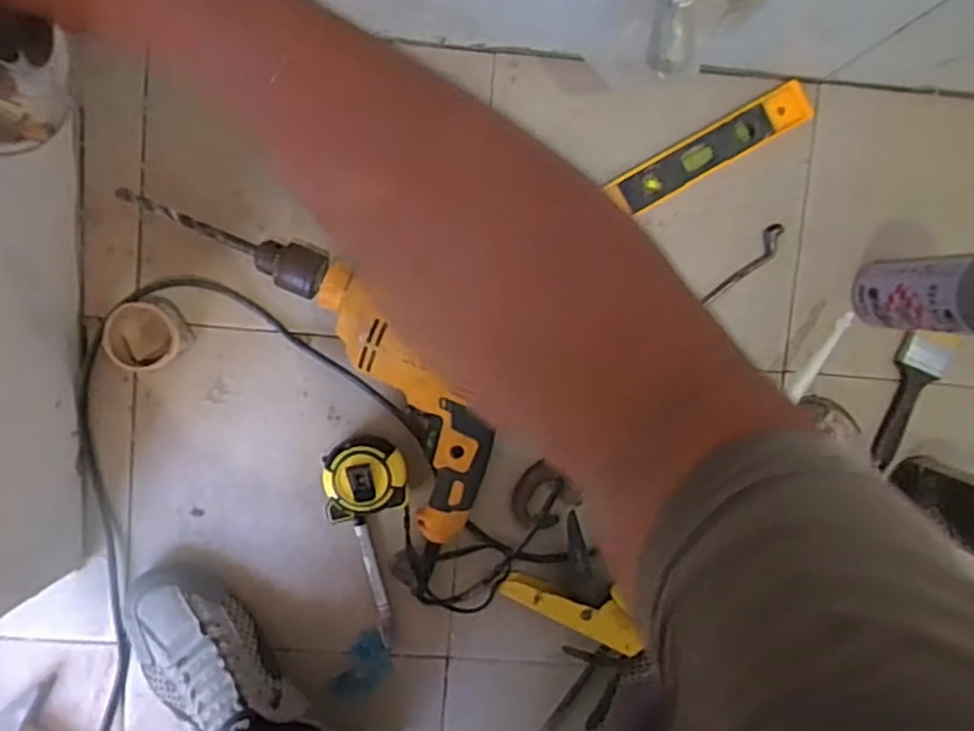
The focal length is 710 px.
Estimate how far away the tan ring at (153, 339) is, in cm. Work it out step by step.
Edge pixels: (102, 335), (193, 335)
Physical size ~ 7.8 cm
Size in pixels = 193 - 102 = 91 px
Depth = focal length * physical size / size in pixels = 710 * 7.8 / 91 = 60.9 cm
